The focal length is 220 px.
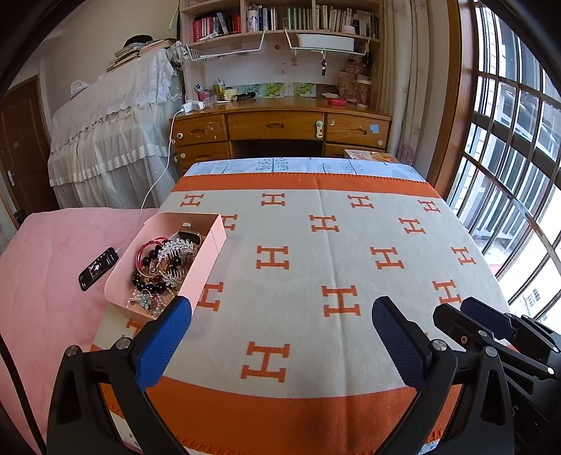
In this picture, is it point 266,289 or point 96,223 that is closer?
point 266,289

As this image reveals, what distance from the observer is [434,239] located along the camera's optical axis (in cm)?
32.1

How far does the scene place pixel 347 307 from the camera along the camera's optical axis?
24.5cm

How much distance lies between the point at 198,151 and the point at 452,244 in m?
1.21

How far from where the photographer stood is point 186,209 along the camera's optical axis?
15.94 inches

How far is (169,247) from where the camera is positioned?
274 mm

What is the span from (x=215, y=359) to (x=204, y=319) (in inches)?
2.13

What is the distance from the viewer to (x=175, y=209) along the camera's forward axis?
408 mm

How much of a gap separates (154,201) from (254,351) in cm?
130.5

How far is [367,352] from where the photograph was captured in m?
0.20

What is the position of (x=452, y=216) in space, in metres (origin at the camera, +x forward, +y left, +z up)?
(0.370, -0.391, 0.048)

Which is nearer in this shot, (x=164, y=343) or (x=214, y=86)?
(x=164, y=343)

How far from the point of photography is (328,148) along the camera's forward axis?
3.334 ft

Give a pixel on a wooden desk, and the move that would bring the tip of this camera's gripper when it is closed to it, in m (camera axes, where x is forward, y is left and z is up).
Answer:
(281,130), offset (0.848, -0.008, 0.570)

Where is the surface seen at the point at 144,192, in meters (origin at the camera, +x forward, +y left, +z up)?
(1.181, 0.871, 0.291)

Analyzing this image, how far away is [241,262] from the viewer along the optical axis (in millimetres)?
304

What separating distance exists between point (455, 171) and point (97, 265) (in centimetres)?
139.8

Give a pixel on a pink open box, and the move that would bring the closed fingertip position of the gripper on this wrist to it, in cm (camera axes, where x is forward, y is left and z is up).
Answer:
(207, 259), offset (14.9, 9.7, 0.5)

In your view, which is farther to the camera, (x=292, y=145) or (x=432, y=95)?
(x=292, y=145)

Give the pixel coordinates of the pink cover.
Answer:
(45,280)

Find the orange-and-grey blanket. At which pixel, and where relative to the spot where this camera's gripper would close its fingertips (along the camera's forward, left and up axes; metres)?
(316, 266), offset (0.164, -0.051, -0.005)

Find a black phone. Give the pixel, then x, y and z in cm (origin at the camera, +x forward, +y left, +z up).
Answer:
(98, 268), at (46.0, 52.7, -8.9)
